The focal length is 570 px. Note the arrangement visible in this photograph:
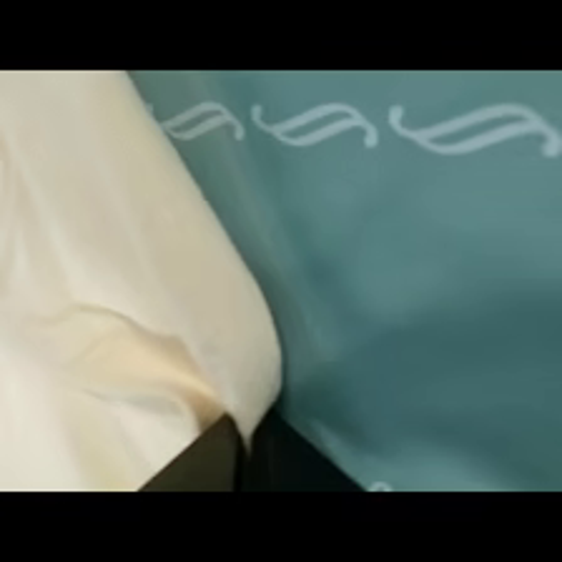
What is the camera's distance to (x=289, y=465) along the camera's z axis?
144mm

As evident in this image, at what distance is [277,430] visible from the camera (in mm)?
156
